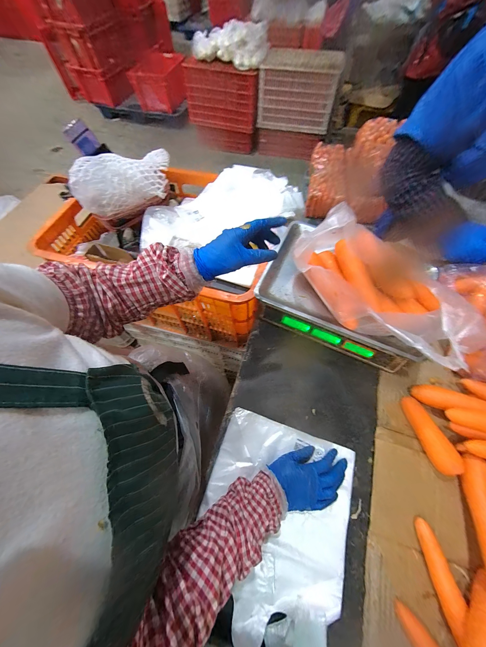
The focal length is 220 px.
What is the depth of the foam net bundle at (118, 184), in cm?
58.0
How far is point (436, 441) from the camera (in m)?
0.392
